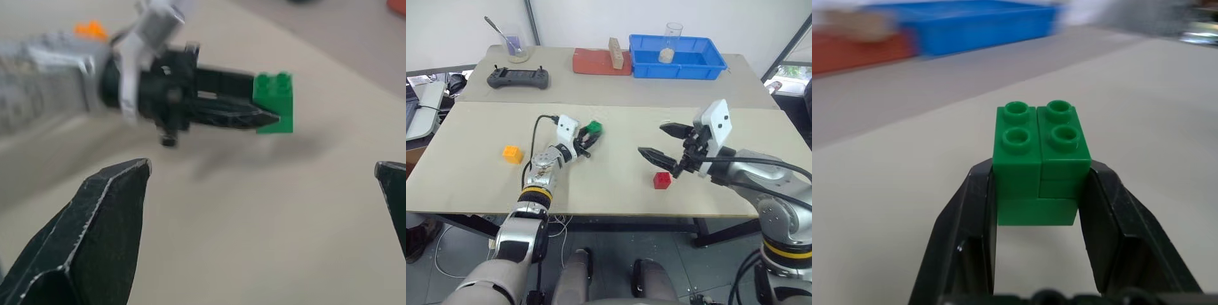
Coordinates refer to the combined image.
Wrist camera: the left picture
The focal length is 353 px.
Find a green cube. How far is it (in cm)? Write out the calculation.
Location: (274, 101)
Edge pixels: (254, 103), (292, 103)
Span in the image = 292 - 254 = 38 px
True span ≈ 3.1 cm
Distance from the camera = focal length * true span / span in the image = 353 * 3.1 / 38 = 28.8 cm
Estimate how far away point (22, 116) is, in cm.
24.3
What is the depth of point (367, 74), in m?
0.42
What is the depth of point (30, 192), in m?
0.27
